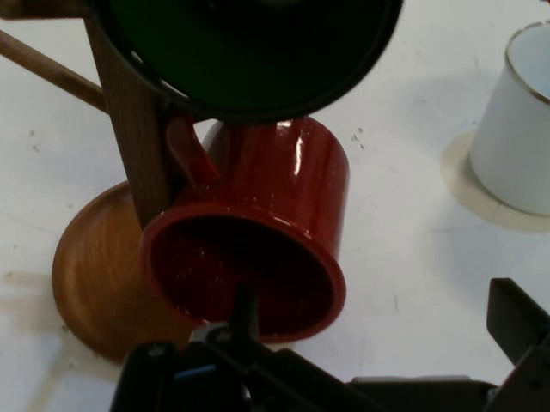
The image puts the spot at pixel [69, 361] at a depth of 31 centimeters.
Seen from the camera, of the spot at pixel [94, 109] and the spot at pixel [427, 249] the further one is the spot at pixel [94, 109].
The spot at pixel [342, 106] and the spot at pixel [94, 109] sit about 22 centimeters from each other.
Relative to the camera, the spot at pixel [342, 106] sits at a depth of 46 centimeters.
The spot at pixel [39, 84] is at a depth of 47 centimeters.
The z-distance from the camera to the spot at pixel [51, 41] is 51 centimeters.
